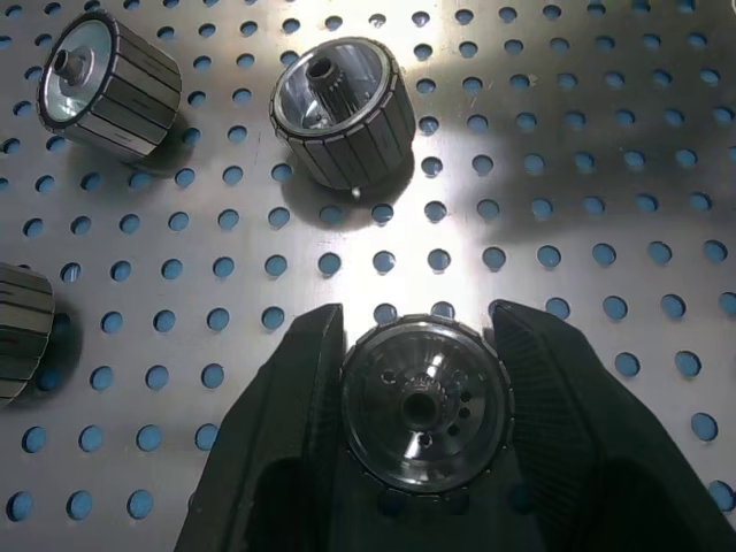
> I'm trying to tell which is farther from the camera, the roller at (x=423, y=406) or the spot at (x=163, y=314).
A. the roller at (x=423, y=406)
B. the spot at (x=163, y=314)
B.
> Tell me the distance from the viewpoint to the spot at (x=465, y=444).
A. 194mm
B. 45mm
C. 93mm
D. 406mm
C.
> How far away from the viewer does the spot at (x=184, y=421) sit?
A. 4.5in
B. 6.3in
A.
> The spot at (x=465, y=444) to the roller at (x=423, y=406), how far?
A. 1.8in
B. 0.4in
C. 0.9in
B.
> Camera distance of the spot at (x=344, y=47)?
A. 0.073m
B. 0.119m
B.
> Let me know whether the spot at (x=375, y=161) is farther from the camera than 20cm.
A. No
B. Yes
A.
